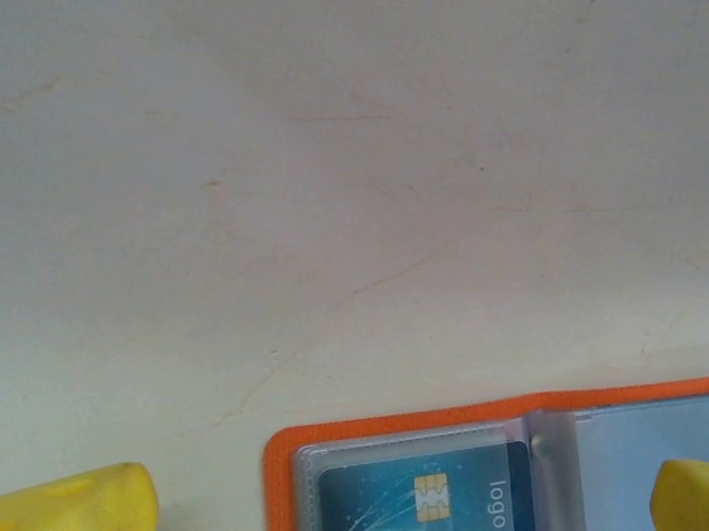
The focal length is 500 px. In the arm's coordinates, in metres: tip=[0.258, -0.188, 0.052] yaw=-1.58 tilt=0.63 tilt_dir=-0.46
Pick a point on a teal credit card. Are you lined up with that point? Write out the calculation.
Teal credit card: pixel (434, 530)
Where the gripper would land if lowered straight down: (367, 460)
Offset right in the picture ≈ 0.016 m
Offset up in the picture ≈ -0.018 m
Picture right, in the arm's axes = (cos(yaw), sin(yaw)) = (cos(-1.58), sin(-1.58)) = (-0.009, -1.000)
Picture up, in the arm's axes = (-sin(yaw), cos(yaw)) = (1.000, -0.009)
Move = offset right · picture right + offset up · picture up = 0.016 · (-0.009, -1.000) + (-0.018) · (1.000, -0.009) = (-0.018, -0.016) m
New position = tip + move = (0.258, -0.188) + (-0.018, -0.016) = (0.240, -0.204) m
Length of the move = √((-0.018)² + (-0.016)²) = 0.024 m
Lined up (within 0.02 m)? 0.024 ≥ 0.02, so no
